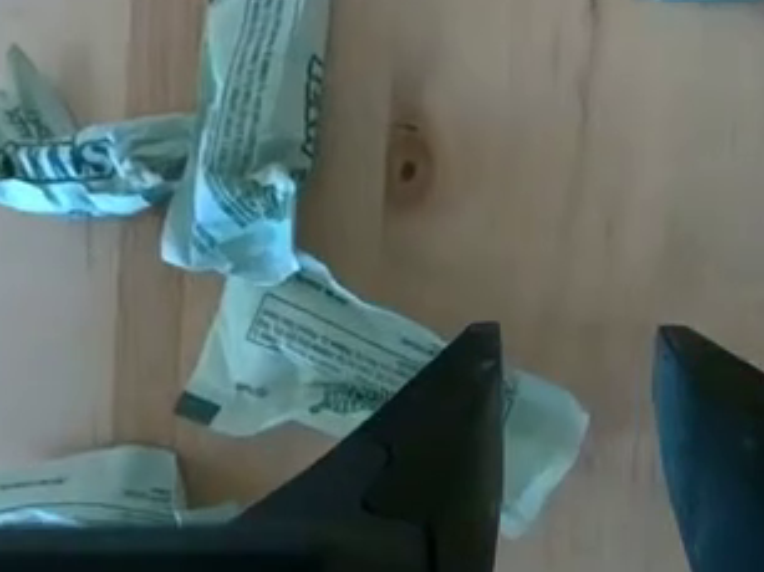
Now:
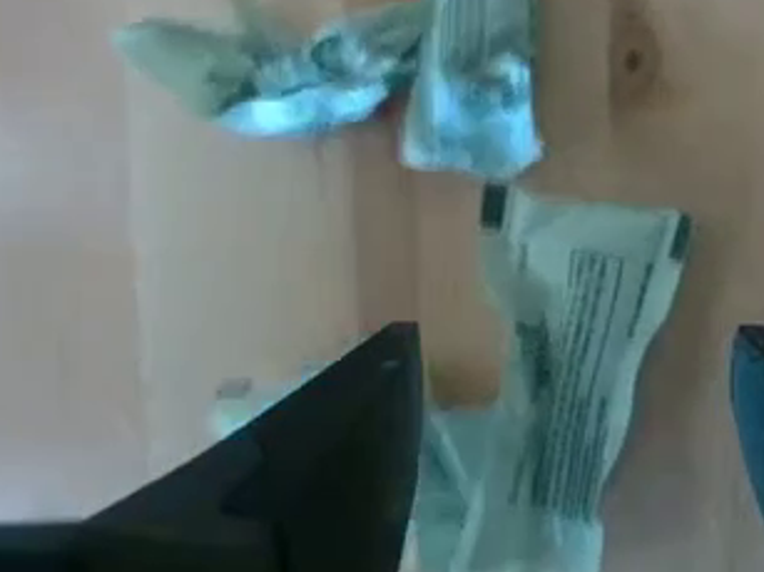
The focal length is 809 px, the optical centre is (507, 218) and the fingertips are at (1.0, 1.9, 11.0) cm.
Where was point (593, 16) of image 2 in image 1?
[374, 123]
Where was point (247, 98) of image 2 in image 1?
[4, 176]
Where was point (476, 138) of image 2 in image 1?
[238, 243]
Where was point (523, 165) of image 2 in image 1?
[284, 274]
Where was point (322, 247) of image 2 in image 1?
[77, 332]
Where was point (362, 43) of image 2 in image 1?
[125, 154]
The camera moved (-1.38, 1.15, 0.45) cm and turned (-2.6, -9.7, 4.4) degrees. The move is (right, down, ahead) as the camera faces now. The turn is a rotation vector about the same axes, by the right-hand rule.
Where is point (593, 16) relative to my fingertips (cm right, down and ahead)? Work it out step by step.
In image 1: (374, 123)
Lens distortion: small
Corrected for the turn = (374, 123) rotated by (2.6, 9.7, -4.4) degrees = (503, 92)
Parallax in x = 503 − 593 = -90 px
Pixels from centre = 503 − 507 = -4 px
Depth = (focal length × move right − pixels from centre × move ahead) ÷ parallax = (809 × (-1.38) − (-4) × 0.45) ÷ (-90) = (-1116.42 − (-1.8)) ÷ (-90) = -1114.62 ÷ (-90) = 12.4 cm
Right of the camera = (x − centre x) × depth ÷ focal length = (593 − 507) × 12.4 ÷ 809 = 1.3 cm
Down from the camera = (y − centre y) × depth ÷ focal length = (16 − 218) × 12.4 ÷ 809 = -3.1 cm
From the fingertips = (right, down, depth) − fingertips = (1.3, -3.1, 12.4) − (1.0, 1.9, 11.0) = (0.3, -5.0, 1.4) cm
If I closed now, would that point be between the fingertips? no
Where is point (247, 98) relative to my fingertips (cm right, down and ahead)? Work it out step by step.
In image 1: (4, 176)
Lens distortion: small
Corrected for the turn = (4, 176) rotated by (2.6, 9.7, -4.4) degrees = (173, 175)
Parallax in y = 175 − 98 = 77 px
Pixels from centre = 175 − 218 = -43 px
Depth = (focal length × move down − pixels from centre × move ahead) ÷ parallax = (809 × 1.15 − (-43) × 0.45) ÷ 77 = (930.35 − (-19.35)) ÷ 77 = 949.7 ÷ 77 = 12.3 cm
Right of the camera = (x − centre x) × depth ÷ focal length = (247 − 507) × 12.3 ÷ 809 = -4.0 cm
Down from the camera = (y − centre y) × depth ÷ focal length = (98 − 218) × 12.3 ÷ 809 = -1.8 cm
From the fingertips = (right, down, depth) − fingertips = (-4.0, -1.8, 12.3) − (1.0, 1.9, 11.0) = (-5.0, -3.7, 1.3) cm
If I closed now, would that point be between the fingertips? no
